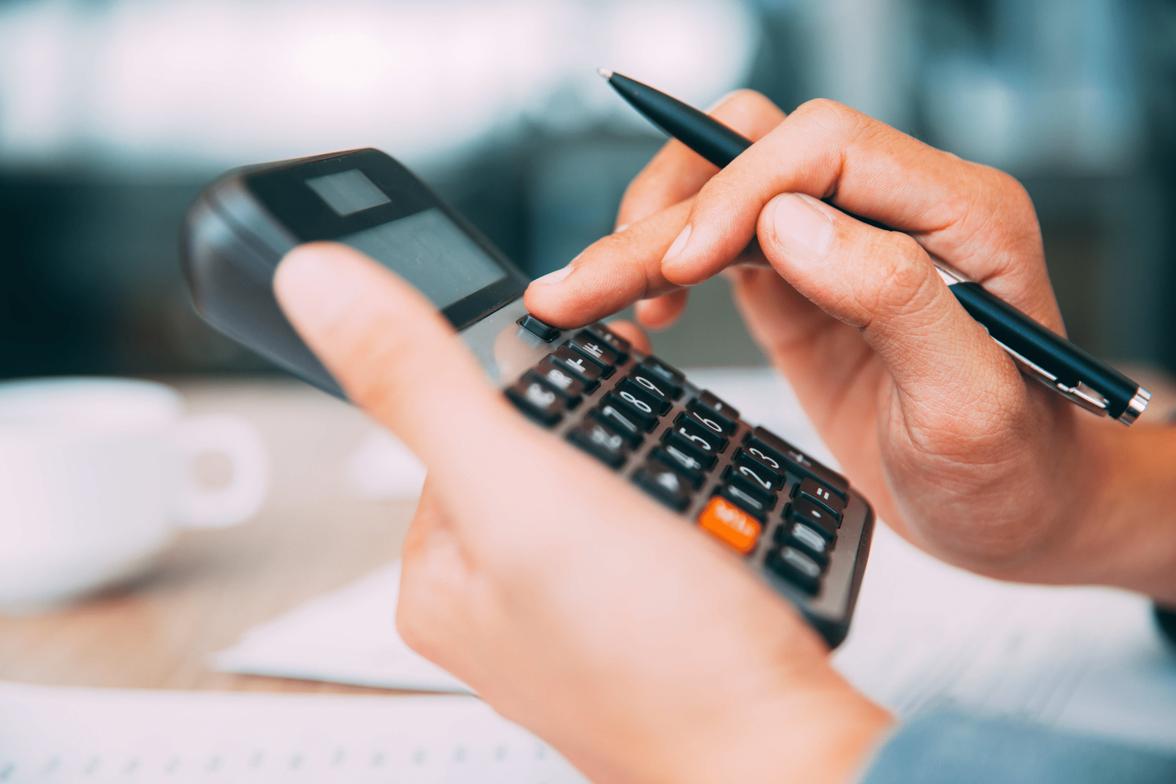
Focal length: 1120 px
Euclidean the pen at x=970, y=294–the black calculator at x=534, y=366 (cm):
10.9
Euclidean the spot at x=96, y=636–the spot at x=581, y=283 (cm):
15.0
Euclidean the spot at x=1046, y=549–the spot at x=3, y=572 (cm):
26.1
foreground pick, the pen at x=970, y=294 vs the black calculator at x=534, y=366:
black calculator
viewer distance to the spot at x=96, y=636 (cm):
28.0
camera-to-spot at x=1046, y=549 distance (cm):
28.6
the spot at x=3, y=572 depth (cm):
27.8
